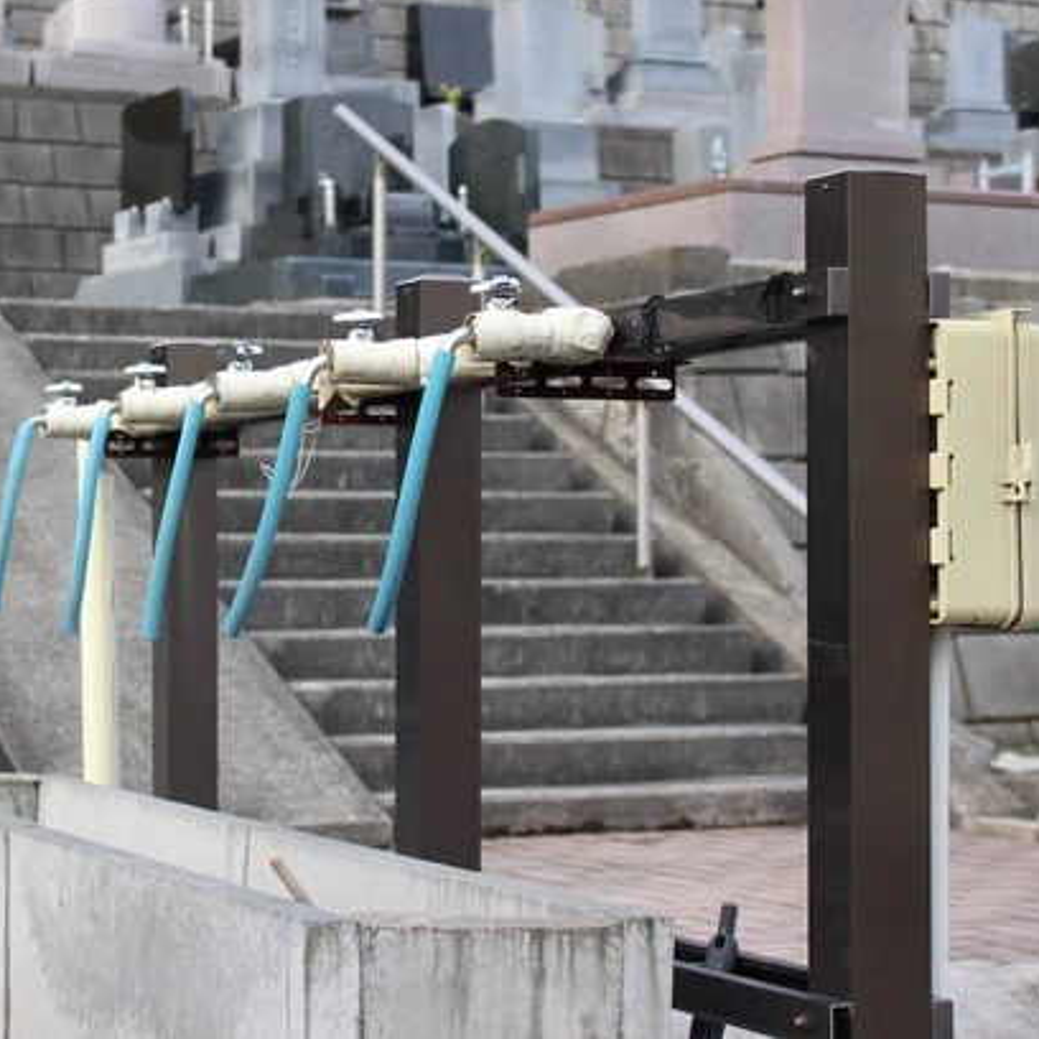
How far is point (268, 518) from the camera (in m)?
4.38
